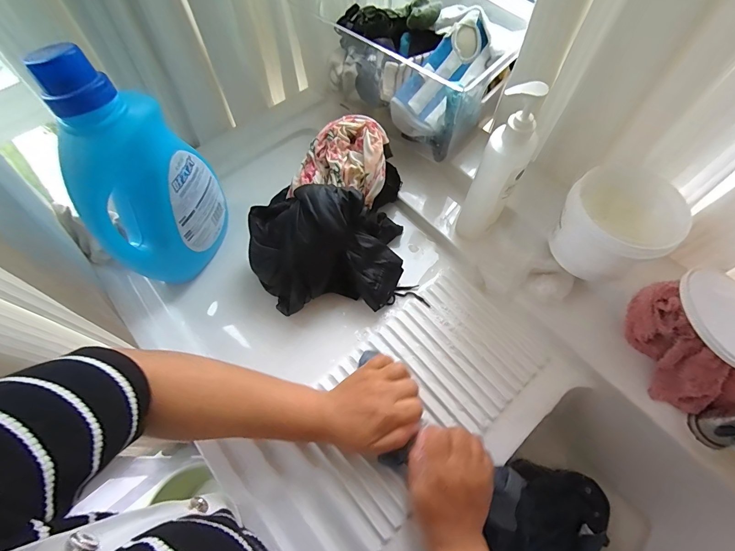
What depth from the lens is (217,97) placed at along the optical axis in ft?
2.13

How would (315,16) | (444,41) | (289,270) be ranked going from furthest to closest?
(315,16) → (444,41) → (289,270)

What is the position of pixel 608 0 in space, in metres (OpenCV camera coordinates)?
(0.252, -0.288, 0.378)

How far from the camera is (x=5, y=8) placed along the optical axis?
1.409 feet

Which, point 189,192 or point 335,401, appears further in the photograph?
point 189,192

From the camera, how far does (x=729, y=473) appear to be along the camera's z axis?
46.3 cm

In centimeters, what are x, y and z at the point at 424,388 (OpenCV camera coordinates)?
(7.5, 14.9, 47.6)

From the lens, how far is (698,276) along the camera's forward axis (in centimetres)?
42.2

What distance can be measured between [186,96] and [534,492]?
0.83 m

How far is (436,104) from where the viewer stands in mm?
559

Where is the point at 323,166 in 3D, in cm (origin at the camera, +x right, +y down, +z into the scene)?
(-6.6, -16.5, 54.4)

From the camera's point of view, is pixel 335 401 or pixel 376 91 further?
pixel 376 91

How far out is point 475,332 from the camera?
515 mm

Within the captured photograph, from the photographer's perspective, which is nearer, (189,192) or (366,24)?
(189,192)

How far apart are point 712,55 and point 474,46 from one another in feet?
1.01

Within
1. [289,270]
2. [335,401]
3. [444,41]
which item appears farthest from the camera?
[444,41]

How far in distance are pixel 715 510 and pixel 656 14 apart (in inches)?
23.59

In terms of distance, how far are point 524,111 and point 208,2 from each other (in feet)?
1.57

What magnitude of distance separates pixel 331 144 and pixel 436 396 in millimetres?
382

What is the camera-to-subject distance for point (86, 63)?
0.34 metres

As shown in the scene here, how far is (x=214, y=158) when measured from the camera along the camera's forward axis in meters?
0.67

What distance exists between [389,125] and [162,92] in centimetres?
36.8

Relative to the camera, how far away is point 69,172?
16.46 inches
